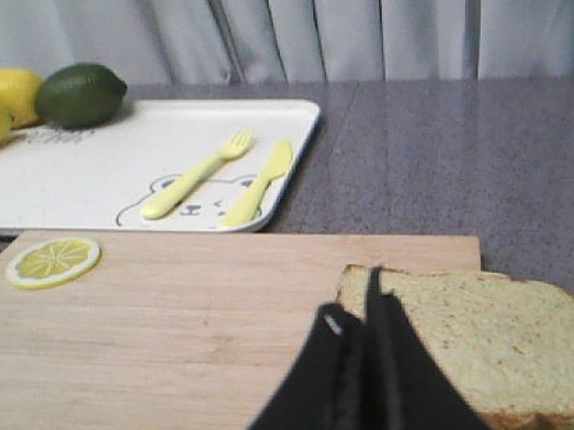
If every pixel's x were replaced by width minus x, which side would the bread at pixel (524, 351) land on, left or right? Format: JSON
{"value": "left"}
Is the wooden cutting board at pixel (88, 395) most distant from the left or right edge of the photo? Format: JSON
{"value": "right"}
